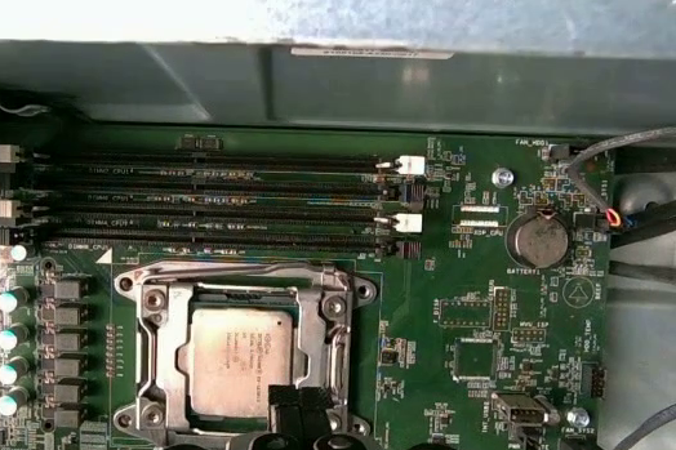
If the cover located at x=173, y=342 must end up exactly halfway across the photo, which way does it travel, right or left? right
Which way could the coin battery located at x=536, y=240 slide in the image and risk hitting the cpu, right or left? left
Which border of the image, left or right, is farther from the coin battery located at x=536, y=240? left
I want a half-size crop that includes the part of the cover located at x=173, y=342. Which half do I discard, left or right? right
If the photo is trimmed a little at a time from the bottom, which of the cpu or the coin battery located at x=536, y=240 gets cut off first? the cpu
